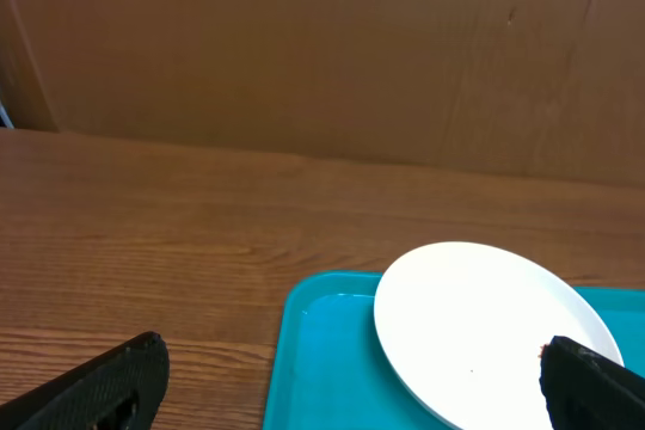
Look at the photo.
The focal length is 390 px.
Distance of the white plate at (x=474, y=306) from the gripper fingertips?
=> 27.3 cm.
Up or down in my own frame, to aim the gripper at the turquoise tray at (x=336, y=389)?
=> Down.
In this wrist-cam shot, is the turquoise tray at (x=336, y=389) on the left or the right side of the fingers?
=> Left.
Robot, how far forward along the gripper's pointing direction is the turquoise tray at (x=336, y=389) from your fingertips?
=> 11.6 cm.
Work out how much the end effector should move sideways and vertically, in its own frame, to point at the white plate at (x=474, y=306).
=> 10.6 cm to the right, 15.0 cm down.
